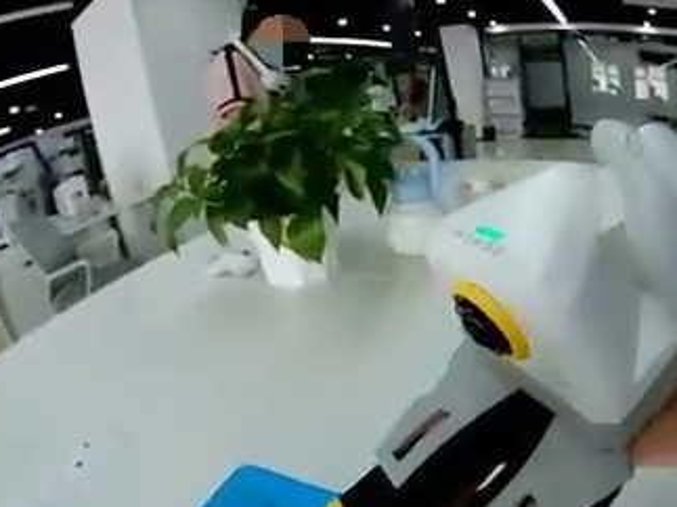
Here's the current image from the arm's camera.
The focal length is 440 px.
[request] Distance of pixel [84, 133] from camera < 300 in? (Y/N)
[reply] Y
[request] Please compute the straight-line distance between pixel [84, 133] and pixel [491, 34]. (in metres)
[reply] 4.80 m
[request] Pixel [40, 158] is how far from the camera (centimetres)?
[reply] 396 cm
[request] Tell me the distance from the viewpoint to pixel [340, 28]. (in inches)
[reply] 182 in
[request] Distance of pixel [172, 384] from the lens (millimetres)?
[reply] 528 mm
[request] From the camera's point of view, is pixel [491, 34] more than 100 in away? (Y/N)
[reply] Y
